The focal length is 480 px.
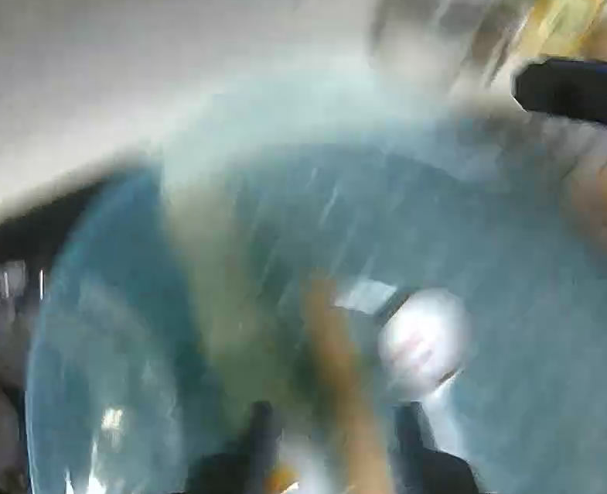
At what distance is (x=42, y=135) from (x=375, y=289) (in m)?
0.302

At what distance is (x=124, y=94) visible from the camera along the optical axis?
14.58 inches

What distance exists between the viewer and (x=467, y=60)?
1.208ft

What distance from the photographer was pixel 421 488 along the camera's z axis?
8.2cm

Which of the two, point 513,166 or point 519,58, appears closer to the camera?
point 513,166

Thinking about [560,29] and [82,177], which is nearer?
[82,177]

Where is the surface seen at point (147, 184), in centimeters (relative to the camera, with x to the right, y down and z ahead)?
(-11.4, -4.7, 33.5)

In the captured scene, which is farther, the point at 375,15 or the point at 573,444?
the point at 375,15

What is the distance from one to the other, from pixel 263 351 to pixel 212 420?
2.03 inches

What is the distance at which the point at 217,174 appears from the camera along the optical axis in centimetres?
34.4

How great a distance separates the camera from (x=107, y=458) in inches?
9.14

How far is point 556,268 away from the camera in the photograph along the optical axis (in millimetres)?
328

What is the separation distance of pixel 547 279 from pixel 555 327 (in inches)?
1.51

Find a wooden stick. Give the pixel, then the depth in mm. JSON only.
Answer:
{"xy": [368, 469], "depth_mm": 234}

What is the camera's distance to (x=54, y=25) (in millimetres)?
293

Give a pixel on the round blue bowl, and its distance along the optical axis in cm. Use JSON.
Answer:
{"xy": [530, 314], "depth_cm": 30.7}

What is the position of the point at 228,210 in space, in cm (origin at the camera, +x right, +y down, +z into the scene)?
(-5.0, -2.5, 31.9)

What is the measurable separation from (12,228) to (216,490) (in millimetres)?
310

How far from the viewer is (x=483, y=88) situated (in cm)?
42.3
